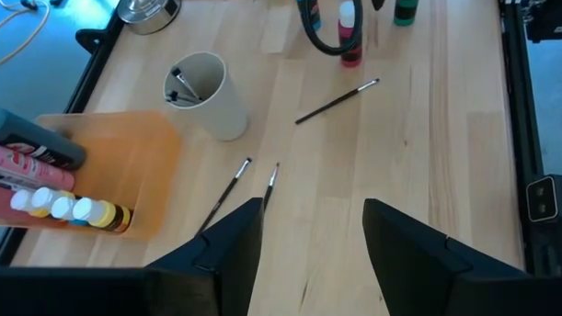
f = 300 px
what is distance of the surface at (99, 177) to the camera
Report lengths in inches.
20 inches

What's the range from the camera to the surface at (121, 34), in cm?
65 centimetres

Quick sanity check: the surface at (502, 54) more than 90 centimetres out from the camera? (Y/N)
N

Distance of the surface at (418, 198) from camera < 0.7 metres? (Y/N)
Y

